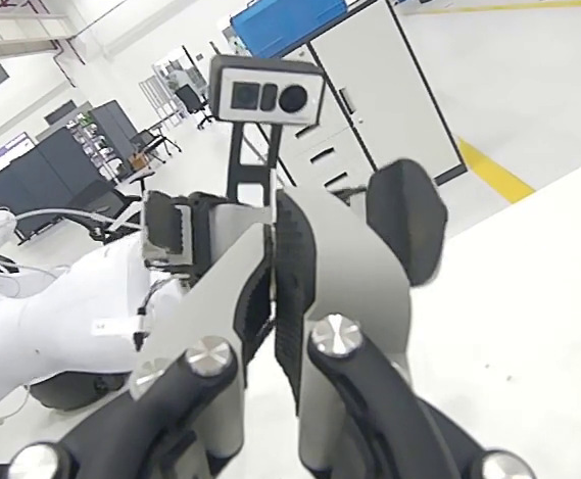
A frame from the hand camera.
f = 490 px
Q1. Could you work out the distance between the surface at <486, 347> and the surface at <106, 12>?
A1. Approx. 22.6 feet

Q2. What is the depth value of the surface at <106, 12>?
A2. Approx. 19.9 feet

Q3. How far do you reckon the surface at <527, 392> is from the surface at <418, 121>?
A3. Approx. 6.6 feet

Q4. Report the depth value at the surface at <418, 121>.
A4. Approx. 7.3 feet

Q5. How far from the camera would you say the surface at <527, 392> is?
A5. Approx. 1.2 feet

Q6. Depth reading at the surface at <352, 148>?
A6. Approx. 7.5 feet

